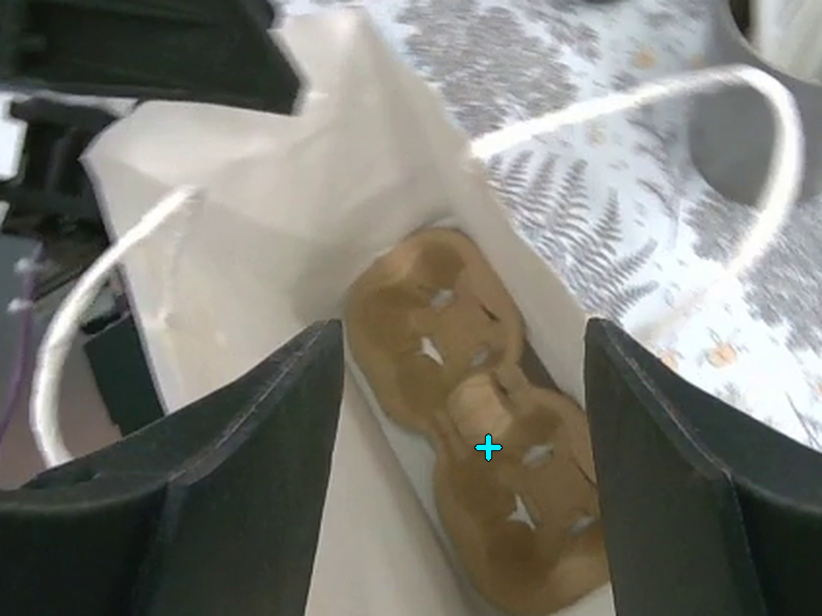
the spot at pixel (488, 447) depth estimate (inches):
17
